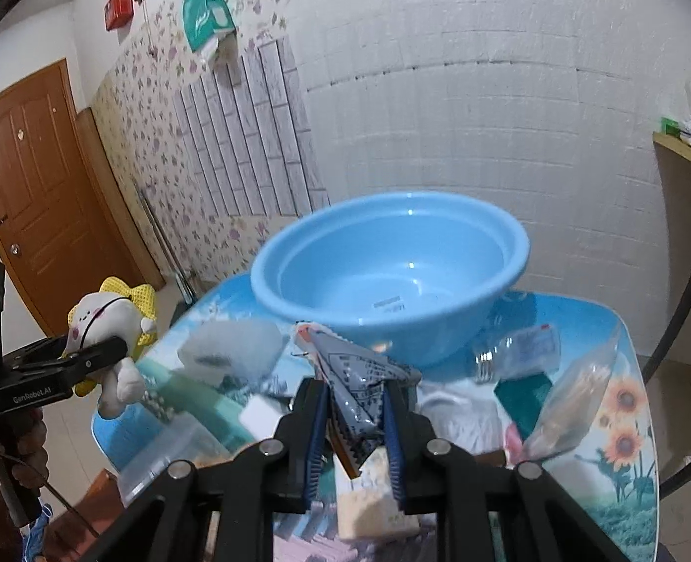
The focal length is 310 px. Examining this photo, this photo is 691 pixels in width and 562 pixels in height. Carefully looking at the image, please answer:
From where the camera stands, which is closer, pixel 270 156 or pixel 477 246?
pixel 477 246

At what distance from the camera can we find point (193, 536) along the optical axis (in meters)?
0.043

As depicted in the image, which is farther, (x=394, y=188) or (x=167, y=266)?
(x=167, y=266)

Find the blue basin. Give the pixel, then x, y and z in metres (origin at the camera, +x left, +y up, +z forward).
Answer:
(393, 282), at (-0.059, -0.002, 0.369)

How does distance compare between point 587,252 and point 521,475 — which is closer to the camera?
point 521,475

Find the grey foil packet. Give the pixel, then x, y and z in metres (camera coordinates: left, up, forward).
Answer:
[359,387], at (-0.005, -0.041, 0.114)

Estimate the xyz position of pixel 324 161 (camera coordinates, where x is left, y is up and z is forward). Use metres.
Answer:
(0.062, 0.346, 0.836)

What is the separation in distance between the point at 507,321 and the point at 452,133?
0.525 metres

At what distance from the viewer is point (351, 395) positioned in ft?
0.365

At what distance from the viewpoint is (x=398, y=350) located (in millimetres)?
218

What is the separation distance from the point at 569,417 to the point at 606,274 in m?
0.714

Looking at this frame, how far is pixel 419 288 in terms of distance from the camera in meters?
0.352

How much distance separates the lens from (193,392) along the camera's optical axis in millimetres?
280

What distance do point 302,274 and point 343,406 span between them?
23.6 centimetres

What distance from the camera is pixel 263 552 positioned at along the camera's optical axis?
0.038 meters

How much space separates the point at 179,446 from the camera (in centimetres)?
15.6

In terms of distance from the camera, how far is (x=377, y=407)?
0.355 ft

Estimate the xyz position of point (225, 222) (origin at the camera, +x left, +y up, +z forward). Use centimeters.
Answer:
(51.2, 25.6, 122.1)

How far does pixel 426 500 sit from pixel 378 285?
319 mm
